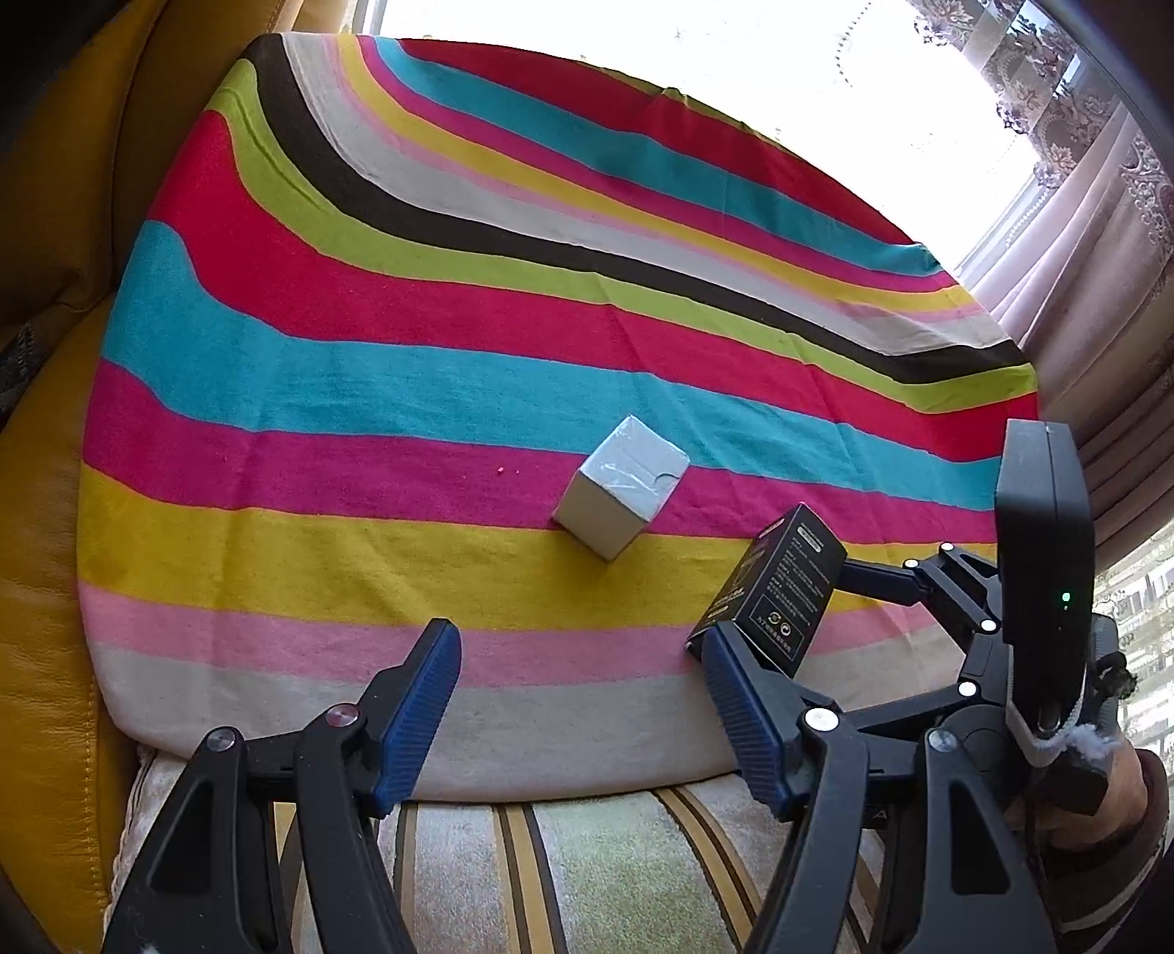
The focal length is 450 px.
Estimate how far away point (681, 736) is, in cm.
16.6
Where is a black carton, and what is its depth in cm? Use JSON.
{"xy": [776, 594], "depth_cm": 16.6}
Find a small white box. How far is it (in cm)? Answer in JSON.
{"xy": [625, 481], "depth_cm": 16.3}
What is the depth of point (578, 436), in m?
0.222
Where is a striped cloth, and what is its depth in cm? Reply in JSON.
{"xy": [409, 273], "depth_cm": 24.4}
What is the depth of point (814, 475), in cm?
26.8
